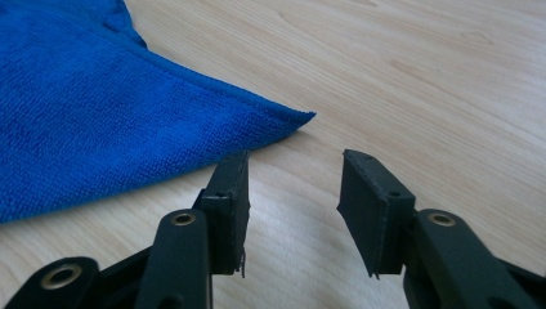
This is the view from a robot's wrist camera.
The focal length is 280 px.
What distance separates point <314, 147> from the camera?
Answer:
Along the camera's viewing axis, point <314, 147> is 15.1 cm out.
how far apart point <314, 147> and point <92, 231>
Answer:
The distance from point <314, 147> to point <92, 231> is 11.6 cm.
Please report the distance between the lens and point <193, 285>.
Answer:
Measured from the camera, point <193, 285> is 4.9 cm away.
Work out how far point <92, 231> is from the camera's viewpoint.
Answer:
The distance between the lens and point <92, 231> is 13.0 cm.
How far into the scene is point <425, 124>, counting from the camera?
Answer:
The photo places point <425, 124> at a depth of 15.7 cm.
